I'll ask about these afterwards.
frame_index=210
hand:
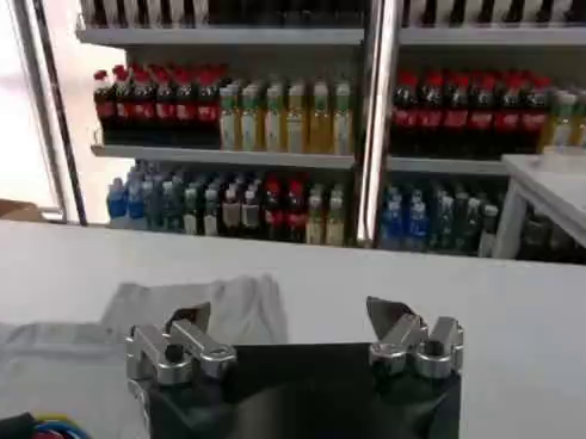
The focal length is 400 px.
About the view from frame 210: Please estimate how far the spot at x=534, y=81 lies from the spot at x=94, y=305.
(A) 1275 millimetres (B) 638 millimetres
A
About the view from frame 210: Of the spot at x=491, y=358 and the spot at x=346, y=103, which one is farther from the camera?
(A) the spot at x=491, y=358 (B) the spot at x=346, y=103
B
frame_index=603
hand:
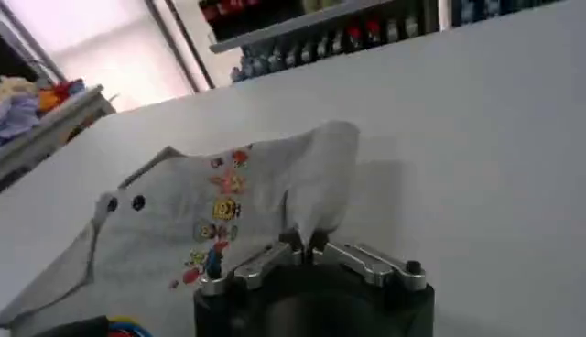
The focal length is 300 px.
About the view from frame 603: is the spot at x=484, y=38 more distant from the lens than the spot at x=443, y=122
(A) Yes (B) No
A
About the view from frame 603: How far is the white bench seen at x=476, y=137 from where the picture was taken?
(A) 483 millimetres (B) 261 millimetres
B
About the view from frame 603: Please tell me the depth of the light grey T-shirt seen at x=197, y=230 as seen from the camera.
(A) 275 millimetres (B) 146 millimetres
A
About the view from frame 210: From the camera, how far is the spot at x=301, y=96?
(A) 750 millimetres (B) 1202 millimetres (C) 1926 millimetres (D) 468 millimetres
B
